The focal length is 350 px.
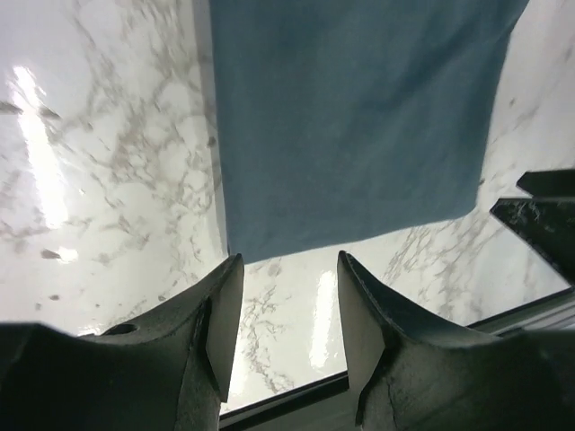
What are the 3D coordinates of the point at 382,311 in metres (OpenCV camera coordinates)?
(0.022, 0.023, 0.085)

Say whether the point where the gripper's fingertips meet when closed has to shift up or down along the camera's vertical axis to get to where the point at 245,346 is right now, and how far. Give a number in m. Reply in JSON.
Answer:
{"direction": "down", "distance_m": 0.104}

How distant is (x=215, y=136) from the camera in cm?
23.9

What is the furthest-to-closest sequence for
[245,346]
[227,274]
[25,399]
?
[245,346]
[227,274]
[25,399]

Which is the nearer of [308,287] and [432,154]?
[432,154]

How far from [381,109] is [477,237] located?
238 millimetres

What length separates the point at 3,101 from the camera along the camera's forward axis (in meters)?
0.184

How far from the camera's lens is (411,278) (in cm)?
40.0

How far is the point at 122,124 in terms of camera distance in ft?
0.695

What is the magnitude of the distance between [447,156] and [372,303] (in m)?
0.267

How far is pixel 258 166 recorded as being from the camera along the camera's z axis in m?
0.256

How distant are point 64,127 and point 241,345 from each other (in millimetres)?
233

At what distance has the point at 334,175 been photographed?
0.282m

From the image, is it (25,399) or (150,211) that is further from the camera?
(150,211)

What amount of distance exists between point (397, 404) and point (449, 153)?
0.963 feet

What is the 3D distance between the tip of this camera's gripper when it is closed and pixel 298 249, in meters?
0.143

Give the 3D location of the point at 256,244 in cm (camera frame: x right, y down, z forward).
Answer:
(-2.9, 2.2, 28.1)

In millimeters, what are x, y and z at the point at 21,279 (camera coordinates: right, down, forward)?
(-175, 40, 224)

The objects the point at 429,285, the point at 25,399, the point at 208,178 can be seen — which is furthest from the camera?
the point at 429,285

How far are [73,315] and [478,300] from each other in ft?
1.582

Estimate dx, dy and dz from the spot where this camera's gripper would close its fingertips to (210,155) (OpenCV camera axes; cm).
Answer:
(-5.5, -6.1, 9.4)

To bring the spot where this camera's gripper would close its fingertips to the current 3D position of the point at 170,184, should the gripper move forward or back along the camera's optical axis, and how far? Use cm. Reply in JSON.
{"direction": "forward", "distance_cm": 9.0}

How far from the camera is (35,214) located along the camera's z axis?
0.696 feet

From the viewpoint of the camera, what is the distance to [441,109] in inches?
11.67

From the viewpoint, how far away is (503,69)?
1.067 feet

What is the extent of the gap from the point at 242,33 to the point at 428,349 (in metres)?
0.218

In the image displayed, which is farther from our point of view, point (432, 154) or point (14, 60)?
point (432, 154)
